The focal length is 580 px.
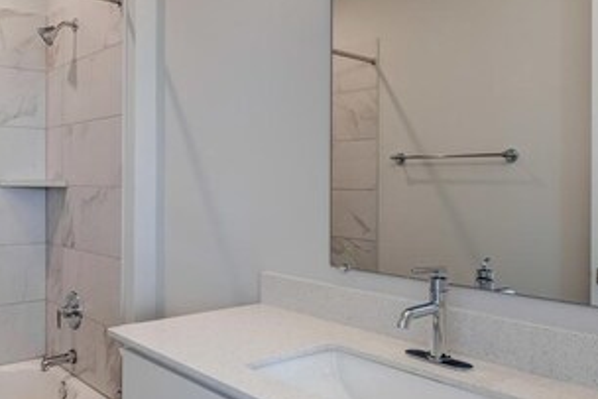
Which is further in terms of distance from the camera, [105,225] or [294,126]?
[105,225]

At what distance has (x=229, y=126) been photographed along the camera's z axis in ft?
6.30

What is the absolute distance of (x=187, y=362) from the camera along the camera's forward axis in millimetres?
1201

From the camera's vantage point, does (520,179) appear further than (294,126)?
No

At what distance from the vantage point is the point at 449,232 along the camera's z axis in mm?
1443

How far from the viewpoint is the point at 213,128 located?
198cm

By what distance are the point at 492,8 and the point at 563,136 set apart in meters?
0.33

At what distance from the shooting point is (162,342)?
4.33 feet

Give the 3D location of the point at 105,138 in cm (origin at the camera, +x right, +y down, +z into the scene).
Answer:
(-81, -26, 230)

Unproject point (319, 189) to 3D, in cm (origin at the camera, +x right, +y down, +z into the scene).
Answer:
(4, -3, 168)

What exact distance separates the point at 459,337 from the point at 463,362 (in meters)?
0.08

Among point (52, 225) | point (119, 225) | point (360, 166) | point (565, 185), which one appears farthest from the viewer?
point (52, 225)

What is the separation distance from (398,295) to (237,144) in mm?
728

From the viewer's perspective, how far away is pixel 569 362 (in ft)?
4.03

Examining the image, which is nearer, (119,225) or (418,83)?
(418,83)

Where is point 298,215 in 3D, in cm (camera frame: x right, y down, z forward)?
(-2, 4, 173)

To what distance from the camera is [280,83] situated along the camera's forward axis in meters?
1.76

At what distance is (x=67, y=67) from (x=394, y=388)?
2063 millimetres

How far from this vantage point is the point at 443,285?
4.41 feet

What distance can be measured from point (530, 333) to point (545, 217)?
238 mm

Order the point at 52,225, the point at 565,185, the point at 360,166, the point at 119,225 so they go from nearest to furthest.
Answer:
the point at 565,185 < the point at 360,166 < the point at 119,225 < the point at 52,225

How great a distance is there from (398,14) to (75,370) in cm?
200

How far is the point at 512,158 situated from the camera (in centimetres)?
136
